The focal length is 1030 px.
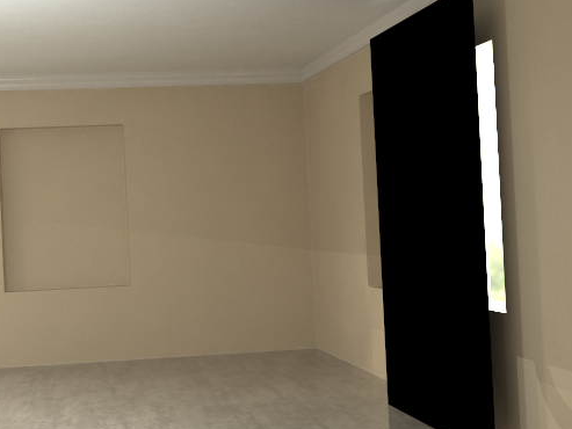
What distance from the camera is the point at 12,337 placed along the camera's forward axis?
8.15m

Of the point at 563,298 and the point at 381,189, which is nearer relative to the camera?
the point at 563,298

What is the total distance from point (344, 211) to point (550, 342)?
3.18 meters

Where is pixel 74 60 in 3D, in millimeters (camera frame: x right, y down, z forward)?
(-1586, -1158, 7603)

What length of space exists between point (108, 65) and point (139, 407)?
294 cm

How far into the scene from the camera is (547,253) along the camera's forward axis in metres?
4.72

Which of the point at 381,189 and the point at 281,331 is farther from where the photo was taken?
the point at 281,331

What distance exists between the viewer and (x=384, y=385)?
6776mm

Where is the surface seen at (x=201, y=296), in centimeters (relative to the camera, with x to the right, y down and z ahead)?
(-70, 68, 851)

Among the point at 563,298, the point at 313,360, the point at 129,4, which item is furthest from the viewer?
the point at 313,360

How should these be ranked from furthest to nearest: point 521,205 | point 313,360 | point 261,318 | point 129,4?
point 261,318 > point 313,360 > point 129,4 > point 521,205

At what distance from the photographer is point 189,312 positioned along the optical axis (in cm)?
849

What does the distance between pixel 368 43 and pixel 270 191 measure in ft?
6.94

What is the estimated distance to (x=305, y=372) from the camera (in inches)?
292

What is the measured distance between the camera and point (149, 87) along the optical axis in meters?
8.42

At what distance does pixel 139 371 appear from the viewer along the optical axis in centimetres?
771

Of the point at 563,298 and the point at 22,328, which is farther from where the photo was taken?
the point at 22,328

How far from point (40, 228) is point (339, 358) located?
2649 mm

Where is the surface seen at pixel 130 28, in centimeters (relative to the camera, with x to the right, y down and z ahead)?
(-99, -118, 645)

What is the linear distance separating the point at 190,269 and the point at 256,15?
2.82m

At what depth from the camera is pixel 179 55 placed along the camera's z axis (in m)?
7.63

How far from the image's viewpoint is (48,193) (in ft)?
27.5

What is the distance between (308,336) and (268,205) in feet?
3.77
